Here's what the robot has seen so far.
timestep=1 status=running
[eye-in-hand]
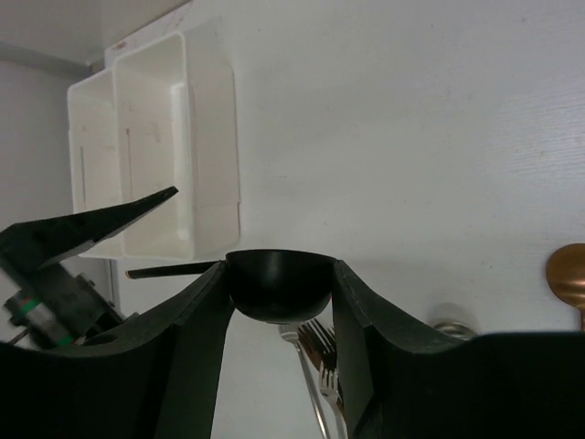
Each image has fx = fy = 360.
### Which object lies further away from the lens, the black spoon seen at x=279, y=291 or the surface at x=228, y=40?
The surface at x=228, y=40.

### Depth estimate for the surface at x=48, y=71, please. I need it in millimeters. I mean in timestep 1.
Roughly 722 mm.

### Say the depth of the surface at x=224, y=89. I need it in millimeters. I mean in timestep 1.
Roughly 465 mm.

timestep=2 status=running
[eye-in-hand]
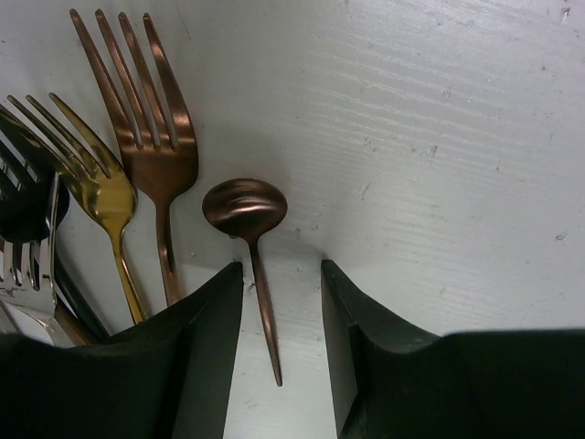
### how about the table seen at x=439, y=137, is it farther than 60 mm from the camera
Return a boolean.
True

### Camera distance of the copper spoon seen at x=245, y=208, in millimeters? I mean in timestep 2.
Roughly 128 mm.

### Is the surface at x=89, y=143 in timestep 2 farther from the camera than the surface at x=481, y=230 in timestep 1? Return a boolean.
False

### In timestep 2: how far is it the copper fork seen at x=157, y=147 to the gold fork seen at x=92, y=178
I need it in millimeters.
Roughly 27 mm.

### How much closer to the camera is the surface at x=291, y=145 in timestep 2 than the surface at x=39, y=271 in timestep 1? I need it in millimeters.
66 mm.

